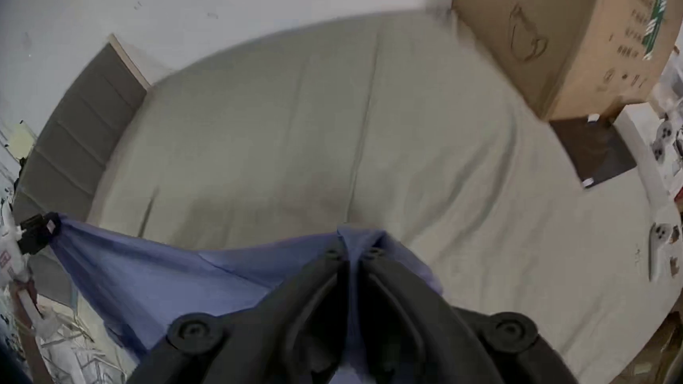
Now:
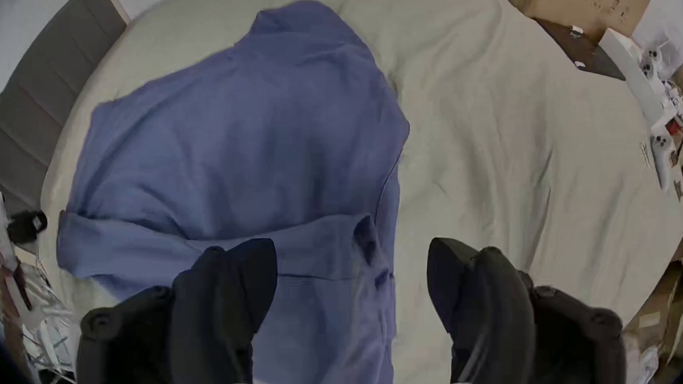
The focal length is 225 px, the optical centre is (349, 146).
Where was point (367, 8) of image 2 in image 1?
[382, 154]
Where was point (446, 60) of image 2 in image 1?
[451, 229]
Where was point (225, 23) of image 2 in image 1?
[247, 152]
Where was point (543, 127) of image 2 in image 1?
[527, 283]
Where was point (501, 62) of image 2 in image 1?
[504, 217]
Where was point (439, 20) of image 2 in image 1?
[452, 168]
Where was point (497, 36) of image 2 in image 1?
[507, 177]
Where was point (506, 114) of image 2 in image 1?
[495, 280]
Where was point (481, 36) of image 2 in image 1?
[491, 183]
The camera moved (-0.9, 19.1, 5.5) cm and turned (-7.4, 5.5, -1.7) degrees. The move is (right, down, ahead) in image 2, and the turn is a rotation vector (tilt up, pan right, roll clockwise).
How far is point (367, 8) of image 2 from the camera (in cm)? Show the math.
Same point in image 1: (382, 154)
Lens distortion: too large to triangulate
Depth by eye ≈ 32.4 cm
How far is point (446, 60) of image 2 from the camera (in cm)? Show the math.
Same point in image 1: (451, 229)
Lens distortion: too large to triangulate
Depth by eye ≈ 25.6 cm
